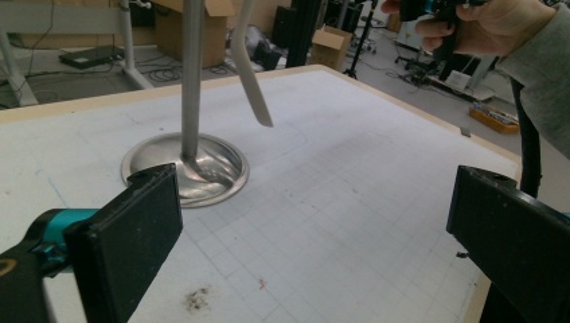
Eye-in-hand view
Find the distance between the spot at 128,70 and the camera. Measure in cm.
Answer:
184.7 cm
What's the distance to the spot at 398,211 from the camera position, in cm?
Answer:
37.7 cm
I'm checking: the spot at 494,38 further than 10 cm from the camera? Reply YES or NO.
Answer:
YES
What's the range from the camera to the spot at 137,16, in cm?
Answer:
219.3 cm
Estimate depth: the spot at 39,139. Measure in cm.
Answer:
34.6 cm
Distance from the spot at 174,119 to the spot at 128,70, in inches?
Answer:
67.2 in
